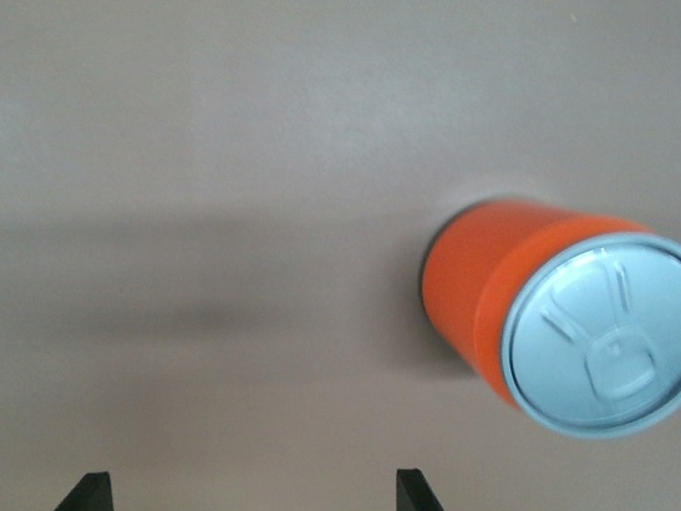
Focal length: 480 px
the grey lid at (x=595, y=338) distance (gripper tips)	32.3 cm
